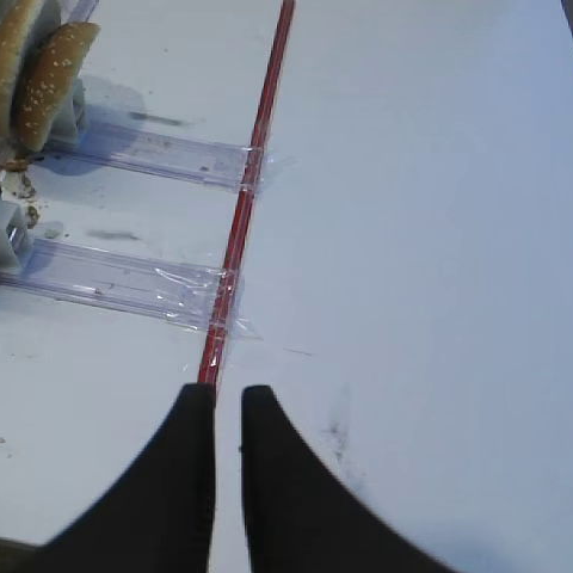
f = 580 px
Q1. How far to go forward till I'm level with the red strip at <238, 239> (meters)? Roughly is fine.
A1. 0.25

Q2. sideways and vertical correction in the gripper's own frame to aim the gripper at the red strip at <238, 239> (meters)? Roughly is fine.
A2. 0.01 right; 0.04 down

